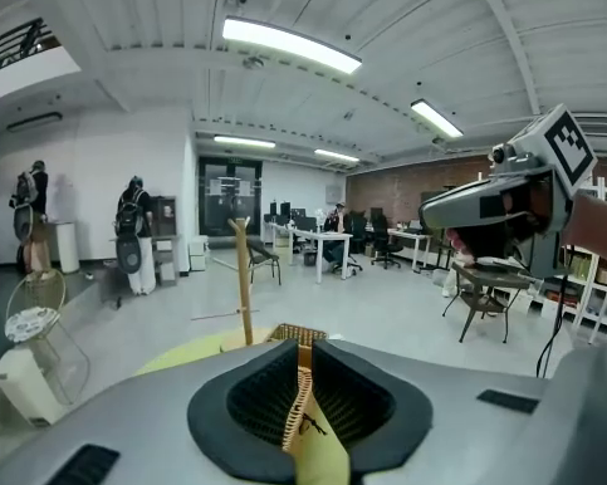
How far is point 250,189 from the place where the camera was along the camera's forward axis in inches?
201.77

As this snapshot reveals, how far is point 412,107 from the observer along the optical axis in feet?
6.179

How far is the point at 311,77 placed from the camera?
77.07 inches

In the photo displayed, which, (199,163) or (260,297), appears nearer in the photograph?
(260,297)

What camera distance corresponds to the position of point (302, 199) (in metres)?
5.210

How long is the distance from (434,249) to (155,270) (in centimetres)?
533.0

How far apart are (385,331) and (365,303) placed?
60.9 centimetres

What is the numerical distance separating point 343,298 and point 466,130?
3806 mm

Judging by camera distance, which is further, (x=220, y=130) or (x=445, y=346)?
(x=220, y=130)

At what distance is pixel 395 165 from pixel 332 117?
2370 millimetres

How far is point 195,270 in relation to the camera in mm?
3131

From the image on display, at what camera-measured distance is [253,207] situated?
5242mm

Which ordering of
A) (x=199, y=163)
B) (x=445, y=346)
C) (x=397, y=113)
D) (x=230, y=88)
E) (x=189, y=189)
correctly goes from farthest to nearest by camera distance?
1. (x=199, y=163)
2. (x=189, y=189)
3. (x=397, y=113)
4. (x=230, y=88)
5. (x=445, y=346)

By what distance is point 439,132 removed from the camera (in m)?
2.989

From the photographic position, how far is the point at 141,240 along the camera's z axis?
1.899m

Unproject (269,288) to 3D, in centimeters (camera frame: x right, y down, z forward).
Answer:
(-48.2, 65.0, 261.5)

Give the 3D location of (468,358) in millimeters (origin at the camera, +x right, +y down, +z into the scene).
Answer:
(1385, 976, 1129)

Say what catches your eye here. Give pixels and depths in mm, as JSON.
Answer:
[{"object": "box", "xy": [302, 333], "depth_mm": 425}]
